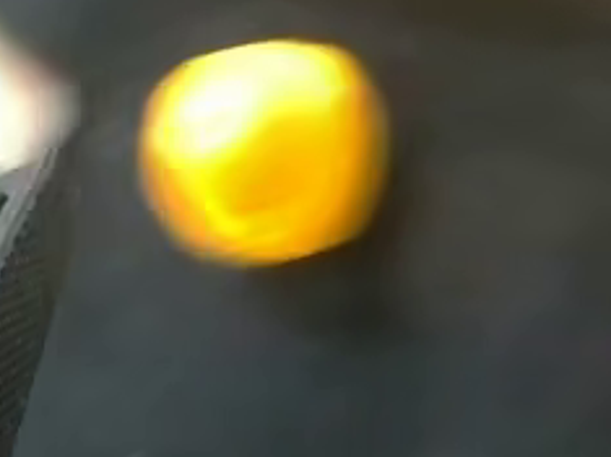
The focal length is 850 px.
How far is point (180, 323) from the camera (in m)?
0.302
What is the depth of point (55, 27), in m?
0.354
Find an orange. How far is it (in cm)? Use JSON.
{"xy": [263, 133], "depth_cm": 23.9}
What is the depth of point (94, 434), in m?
0.299
